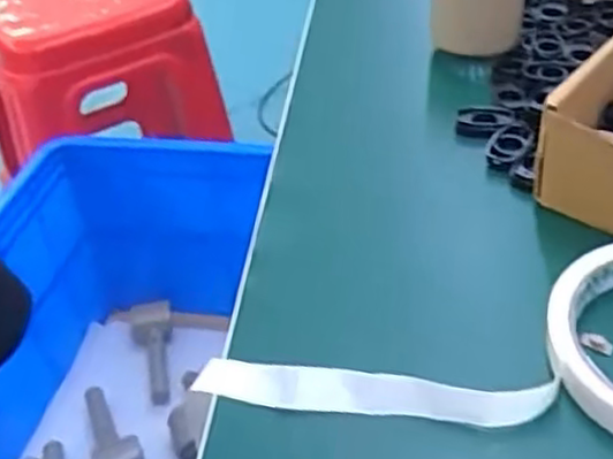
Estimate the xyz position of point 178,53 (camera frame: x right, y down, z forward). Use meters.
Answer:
(-0.179, -0.248, 1.138)

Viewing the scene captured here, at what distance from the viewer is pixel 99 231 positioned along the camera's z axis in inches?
46.13

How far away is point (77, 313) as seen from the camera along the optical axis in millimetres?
1238

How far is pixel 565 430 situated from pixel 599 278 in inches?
2.62

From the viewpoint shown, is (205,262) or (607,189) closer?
(607,189)

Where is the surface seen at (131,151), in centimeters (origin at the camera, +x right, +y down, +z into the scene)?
(-22.5, -10.4, 107.7)

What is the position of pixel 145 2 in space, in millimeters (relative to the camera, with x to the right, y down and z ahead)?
(-225, -320, 1139)

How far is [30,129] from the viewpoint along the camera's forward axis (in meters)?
1.179

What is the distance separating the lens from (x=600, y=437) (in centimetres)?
28.7

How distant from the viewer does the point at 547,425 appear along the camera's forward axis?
11.50 inches

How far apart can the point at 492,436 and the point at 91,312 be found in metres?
1.017

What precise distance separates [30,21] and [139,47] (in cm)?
15.1

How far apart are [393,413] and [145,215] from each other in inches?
34.79

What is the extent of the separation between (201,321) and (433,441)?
0.958 meters

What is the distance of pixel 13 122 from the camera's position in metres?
1.178

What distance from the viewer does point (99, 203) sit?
44.92 inches

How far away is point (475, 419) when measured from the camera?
0.294m

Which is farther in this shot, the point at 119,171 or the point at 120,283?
the point at 120,283

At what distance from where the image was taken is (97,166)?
1103 millimetres

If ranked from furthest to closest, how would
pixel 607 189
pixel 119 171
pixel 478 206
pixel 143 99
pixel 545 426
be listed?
pixel 143 99
pixel 119 171
pixel 478 206
pixel 607 189
pixel 545 426

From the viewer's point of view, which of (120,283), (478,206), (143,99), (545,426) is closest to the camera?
(545,426)

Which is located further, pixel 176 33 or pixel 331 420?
pixel 176 33

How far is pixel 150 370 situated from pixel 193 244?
0.177 m
